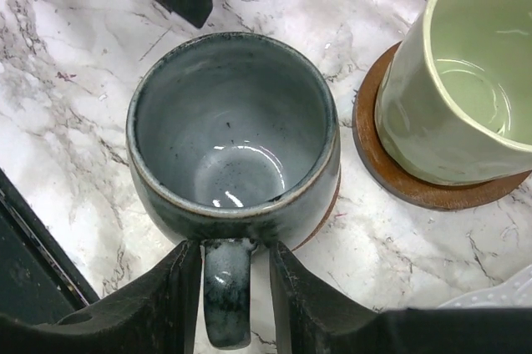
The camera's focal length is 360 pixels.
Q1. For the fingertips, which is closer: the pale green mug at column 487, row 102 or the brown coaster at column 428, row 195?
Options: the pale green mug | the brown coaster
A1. the brown coaster

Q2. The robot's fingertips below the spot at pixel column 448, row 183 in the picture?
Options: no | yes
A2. yes

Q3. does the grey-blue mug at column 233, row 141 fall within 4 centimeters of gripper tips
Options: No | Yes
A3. No

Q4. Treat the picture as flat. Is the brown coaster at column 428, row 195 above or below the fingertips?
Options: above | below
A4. above

